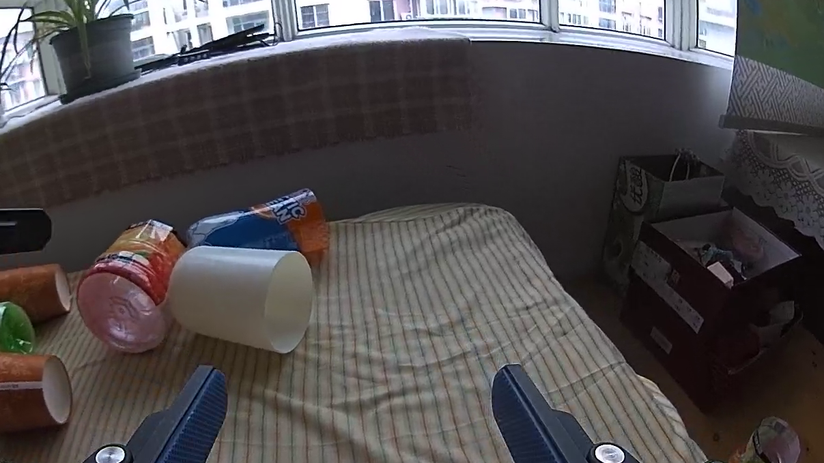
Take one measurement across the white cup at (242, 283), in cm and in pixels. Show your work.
Actual size: about 6.6 cm
Endpoints: (231, 341), (250, 249)
Size in pixels = sqrt((250 - 231)^2 + (341 - 249)^2) = 94 px
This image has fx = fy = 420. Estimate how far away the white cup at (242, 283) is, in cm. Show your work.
Depth = focal length * actual size / size in pixels = 420 * 6.6 / 94 = 29.5 cm
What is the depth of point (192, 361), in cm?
30.1
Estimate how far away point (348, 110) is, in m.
0.509
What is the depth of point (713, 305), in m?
0.402
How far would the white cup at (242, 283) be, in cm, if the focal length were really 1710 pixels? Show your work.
Depth = focal length * actual size / size in pixels = 1710 * 6.6 / 94 = 120.1 cm
